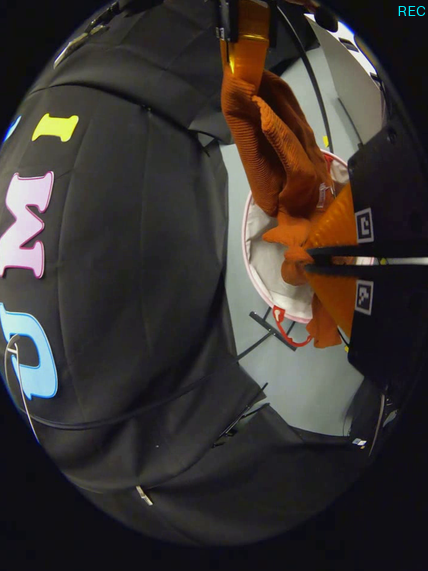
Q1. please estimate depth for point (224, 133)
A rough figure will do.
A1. 26 inches

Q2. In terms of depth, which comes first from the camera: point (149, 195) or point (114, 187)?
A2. point (114, 187)

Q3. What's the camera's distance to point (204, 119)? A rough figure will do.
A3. 23 inches

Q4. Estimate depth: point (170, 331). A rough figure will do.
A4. 27 inches

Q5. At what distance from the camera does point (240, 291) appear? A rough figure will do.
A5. 40 inches

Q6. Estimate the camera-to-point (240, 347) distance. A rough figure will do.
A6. 44 inches

